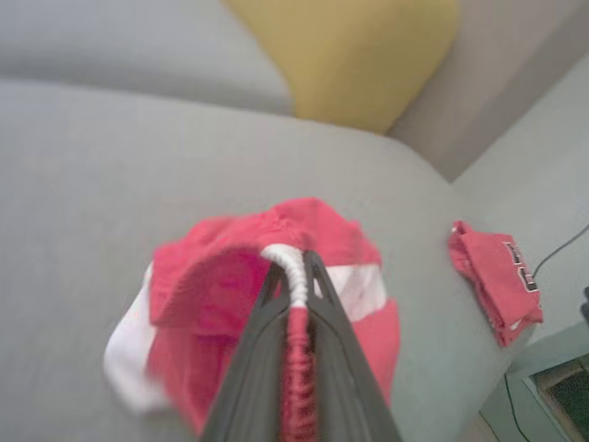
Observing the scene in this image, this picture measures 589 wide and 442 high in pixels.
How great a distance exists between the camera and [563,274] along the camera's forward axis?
821 mm

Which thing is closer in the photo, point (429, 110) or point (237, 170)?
point (237, 170)

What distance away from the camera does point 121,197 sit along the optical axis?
239mm

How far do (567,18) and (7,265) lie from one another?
97.9cm

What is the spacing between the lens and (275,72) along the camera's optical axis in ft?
2.47

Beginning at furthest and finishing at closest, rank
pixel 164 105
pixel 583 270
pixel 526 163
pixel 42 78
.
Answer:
pixel 526 163
pixel 583 270
pixel 42 78
pixel 164 105

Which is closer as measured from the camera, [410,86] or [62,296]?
[62,296]

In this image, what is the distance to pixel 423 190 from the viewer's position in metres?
0.57

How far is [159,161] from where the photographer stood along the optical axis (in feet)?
0.94

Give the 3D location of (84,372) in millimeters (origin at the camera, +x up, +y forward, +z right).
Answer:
(-83, 156, -114)

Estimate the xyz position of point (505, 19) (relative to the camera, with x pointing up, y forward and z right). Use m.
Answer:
(0.470, 0.685, 0.490)

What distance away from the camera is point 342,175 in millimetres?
439

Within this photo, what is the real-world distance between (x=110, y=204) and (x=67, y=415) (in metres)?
0.14

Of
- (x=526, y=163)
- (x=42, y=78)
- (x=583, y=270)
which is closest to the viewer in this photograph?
(x=42, y=78)

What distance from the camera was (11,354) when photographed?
0.15m

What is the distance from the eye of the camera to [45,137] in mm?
249

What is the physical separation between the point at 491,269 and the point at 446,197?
22.9 centimetres

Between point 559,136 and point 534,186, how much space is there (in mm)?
149

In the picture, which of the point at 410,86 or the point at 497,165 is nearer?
the point at 410,86

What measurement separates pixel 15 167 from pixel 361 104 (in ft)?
2.32

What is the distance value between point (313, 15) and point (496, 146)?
0.68 metres

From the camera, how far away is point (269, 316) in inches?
2.94

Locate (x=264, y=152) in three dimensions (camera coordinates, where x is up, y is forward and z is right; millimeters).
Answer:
(87, 384, -38)
